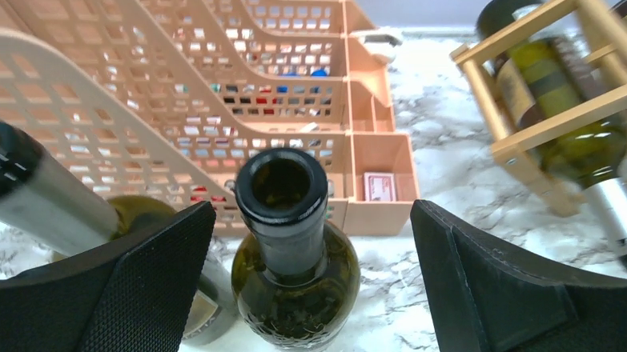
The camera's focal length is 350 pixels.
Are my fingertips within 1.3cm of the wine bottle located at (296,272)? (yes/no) No.
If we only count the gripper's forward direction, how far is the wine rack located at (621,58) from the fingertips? Around 14.2cm to go.
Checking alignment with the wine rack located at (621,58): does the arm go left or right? Right for the wine rack located at (621,58).
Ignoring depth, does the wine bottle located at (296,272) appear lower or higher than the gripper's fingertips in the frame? The wine bottle located at (296,272) is lower in the frame.
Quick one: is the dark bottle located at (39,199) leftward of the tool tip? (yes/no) Yes.
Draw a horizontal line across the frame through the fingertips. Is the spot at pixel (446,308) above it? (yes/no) No.
